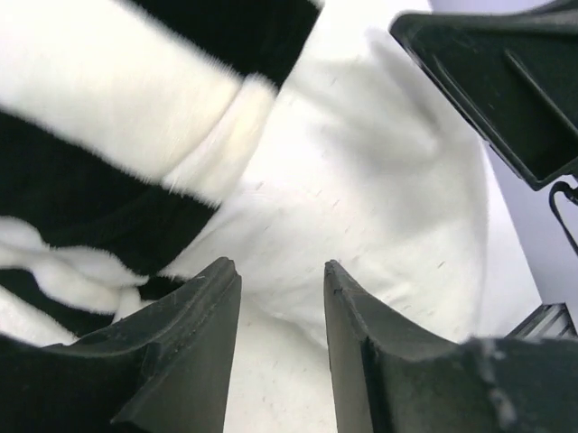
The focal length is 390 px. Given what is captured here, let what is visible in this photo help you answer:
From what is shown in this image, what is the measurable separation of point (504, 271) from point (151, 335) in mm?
681

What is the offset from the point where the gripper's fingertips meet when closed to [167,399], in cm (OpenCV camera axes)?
(-2.0, 1.6, -7.7)

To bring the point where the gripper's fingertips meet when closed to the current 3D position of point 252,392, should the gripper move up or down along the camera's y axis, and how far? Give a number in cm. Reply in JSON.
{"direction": "down", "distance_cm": 13.3}

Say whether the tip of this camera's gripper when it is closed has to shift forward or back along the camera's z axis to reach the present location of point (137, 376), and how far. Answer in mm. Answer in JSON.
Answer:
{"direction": "back", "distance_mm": 90}

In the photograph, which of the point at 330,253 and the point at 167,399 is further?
the point at 330,253

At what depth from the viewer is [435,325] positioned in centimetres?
30.3

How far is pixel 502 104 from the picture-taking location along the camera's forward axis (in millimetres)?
152

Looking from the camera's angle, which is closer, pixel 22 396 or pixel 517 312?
pixel 22 396

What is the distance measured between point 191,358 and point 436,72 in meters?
0.137

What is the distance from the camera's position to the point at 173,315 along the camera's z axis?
0.088m

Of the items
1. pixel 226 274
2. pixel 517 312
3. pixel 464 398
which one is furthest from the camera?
pixel 517 312

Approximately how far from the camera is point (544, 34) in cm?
13.7

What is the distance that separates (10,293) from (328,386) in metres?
0.279

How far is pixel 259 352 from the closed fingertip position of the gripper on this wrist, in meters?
0.224

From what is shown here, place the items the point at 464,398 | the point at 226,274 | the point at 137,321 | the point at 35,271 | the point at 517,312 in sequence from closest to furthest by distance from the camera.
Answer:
the point at 464,398 < the point at 137,321 < the point at 226,274 < the point at 35,271 < the point at 517,312

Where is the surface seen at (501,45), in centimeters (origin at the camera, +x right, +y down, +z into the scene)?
(7.9, -6.4, 14.3)

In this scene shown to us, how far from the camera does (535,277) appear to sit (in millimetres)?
726

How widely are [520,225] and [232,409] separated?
65.0 cm

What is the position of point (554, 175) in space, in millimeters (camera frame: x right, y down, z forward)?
(109, -17, 158)

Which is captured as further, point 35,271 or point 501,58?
point 35,271

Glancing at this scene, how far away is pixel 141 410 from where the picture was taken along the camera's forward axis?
0.061 metres

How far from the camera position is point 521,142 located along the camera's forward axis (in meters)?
0.157

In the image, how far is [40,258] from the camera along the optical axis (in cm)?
25.4

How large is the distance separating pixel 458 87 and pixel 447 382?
0.144 meters

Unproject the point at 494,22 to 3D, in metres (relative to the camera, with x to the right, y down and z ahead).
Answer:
(0.075, -0.071, 0.141)

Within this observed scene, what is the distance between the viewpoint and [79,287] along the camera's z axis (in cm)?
26.6

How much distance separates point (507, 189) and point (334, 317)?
29.01 inches
